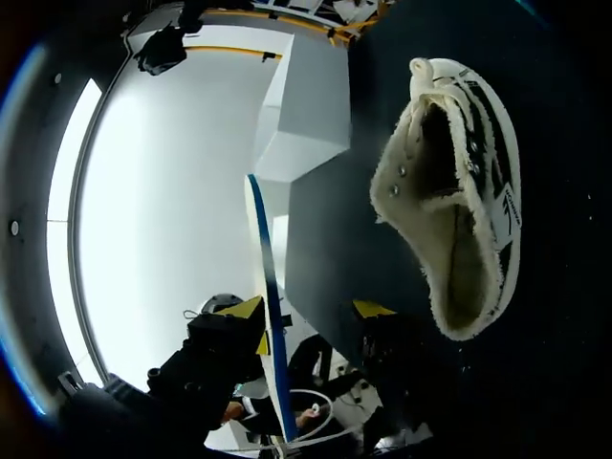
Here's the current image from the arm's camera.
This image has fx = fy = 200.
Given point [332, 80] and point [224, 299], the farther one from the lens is point [332, 80].
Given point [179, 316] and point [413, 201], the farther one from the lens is point [179, 316].
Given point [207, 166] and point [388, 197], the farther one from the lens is point [207, 166].
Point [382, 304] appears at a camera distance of 256 mm.
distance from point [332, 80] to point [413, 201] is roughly 350 mm
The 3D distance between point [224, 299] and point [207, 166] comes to 1320 mm.
